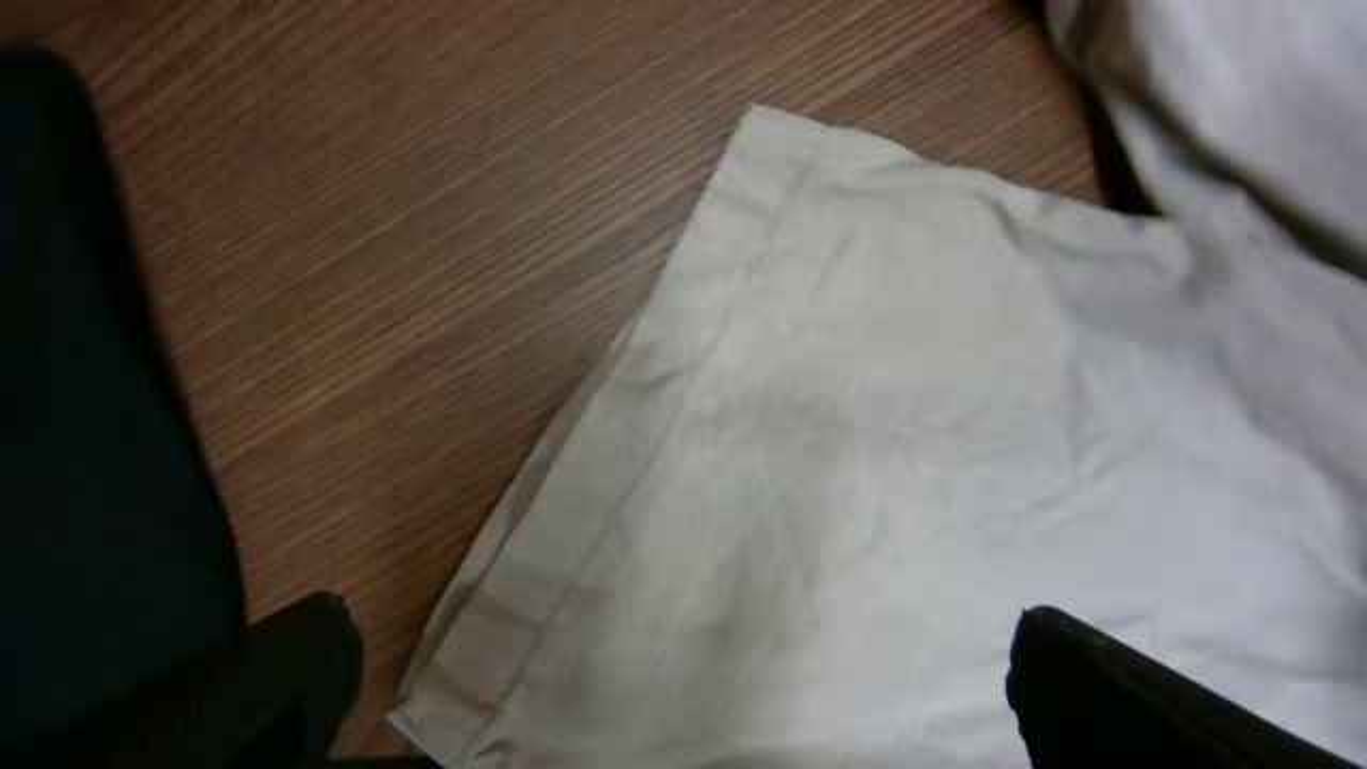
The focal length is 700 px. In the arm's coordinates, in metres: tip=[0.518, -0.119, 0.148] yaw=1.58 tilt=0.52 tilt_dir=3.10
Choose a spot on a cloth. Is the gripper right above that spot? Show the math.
Cloth: at (966, 402)
Going straight down, the gripper lands at: (668, 507)
Error right in the picture ≈ 0.108 m
Error up in the picture ≈ 0.039 m
Picture right, in the arm's axes = (cos(yaw), sin(yaw)) = (cos(1.58), sin(1.58)) = (-0.009, 1.000)
Picture up, in the arm's axes = (-sin(yaw), cos(yaw)) = (-1.000, -0.009)
Move = error right × picture right + error up × picture up = 0.108 × (-0.009, 1.000) + 0.039 × (-1.000, -0.009) = (-0.040, 0.108) m
New position = tip + move = (0.518, -0.119) + (-0.040, 0.108) = (0.478, -0.011) m
Length of the move = √((-0.040)² + 0.108²) = 0.115 m
Lined up (within 0.02 m)? 0.115 ≥ 0.02, so no
